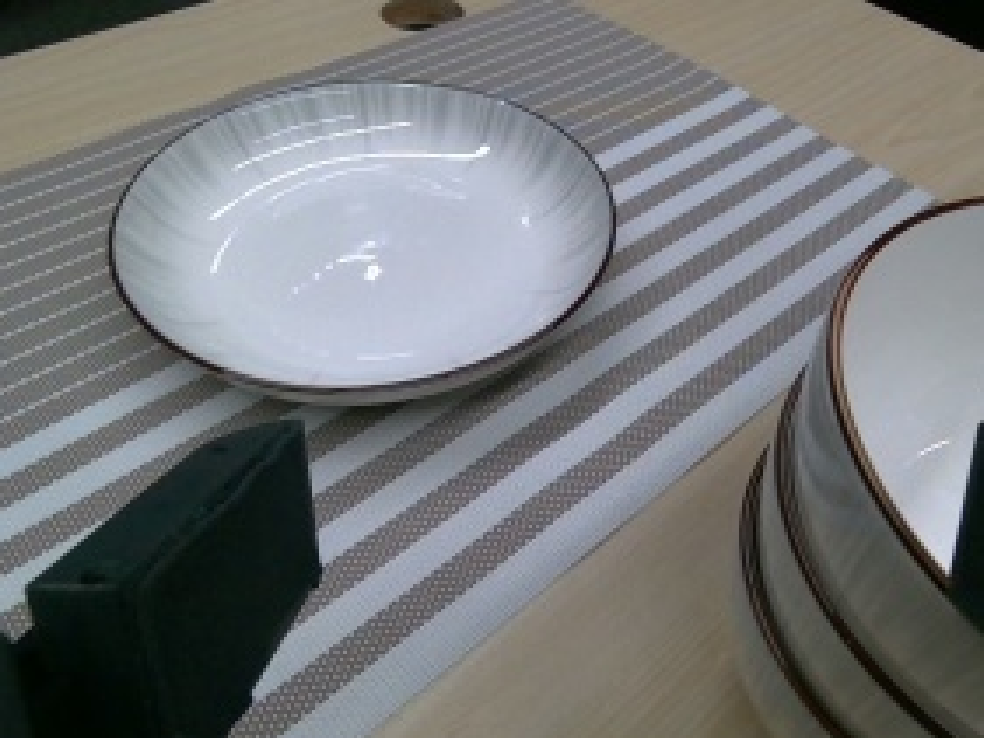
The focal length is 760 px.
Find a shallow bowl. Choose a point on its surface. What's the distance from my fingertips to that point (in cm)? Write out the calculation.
Where the fingertips would meet: at (631, 469), depth ≈ 11.4 cm
Shallow bowl: at (358, 225), depth ≈ 31.3 cm
Forward = object depth - fingertip depth = 31.3 - 11.4 = 19.9 cm
Right of the fingertips ≈ -9.5 cm
Down from the fingertips ≈ -8.8 cm
Straight-line distance = √(forward² + right² + down²) = √(19.9² + (-9.5)² + (-8.8)²) = 23.7 cm
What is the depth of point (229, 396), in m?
0.26
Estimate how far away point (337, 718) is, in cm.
19.9
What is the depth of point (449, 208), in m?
0.33
